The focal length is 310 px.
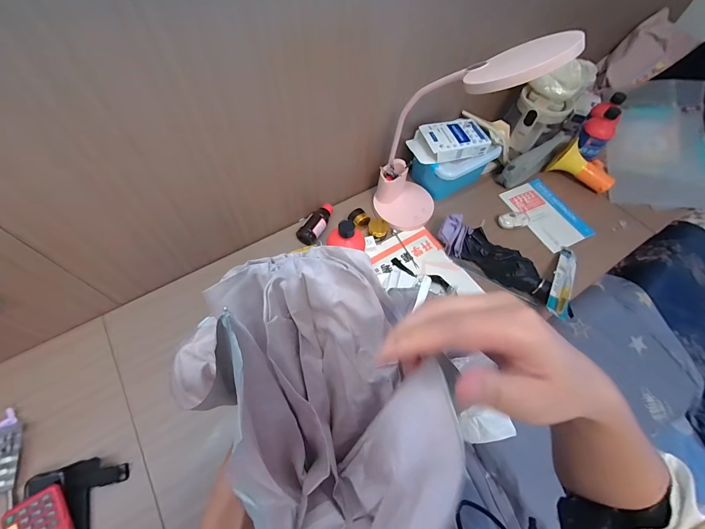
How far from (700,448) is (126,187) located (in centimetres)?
133.4

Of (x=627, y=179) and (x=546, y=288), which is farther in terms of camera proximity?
(x=627, y=179)

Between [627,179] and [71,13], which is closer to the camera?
[71,13]

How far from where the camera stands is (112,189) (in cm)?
45.1

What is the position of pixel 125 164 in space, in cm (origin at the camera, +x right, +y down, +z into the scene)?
(-31.5, -13.9, 43.6)

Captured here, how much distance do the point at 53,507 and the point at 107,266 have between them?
1.165 feet

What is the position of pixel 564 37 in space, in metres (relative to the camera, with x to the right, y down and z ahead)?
(0.257, -0.275, 0.381)

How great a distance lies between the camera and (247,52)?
0.417m

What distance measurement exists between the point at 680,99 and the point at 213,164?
4.123ft

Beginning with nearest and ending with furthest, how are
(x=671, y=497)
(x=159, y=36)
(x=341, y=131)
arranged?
(x=671, y=497), (x=159, y=36), (x=341, y=131)

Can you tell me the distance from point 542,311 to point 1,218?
2.905ft

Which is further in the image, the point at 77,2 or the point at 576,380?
the point at 77,2

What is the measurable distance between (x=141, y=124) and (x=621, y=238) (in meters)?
1.031

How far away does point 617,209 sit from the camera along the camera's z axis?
0.796m

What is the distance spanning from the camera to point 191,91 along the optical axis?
415mm

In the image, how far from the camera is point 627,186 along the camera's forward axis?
0.996 metres

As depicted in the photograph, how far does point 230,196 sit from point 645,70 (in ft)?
4.132

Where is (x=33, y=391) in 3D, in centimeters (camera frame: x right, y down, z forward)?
(-54.8, 21.8, 53.9)

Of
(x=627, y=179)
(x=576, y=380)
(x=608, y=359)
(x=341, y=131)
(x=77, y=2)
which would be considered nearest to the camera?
(x=576, y=380)

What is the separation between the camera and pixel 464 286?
677 millimetres

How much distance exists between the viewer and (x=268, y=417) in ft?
0.769

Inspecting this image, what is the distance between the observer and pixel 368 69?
55.2cm

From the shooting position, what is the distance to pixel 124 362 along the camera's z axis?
22.46 inches
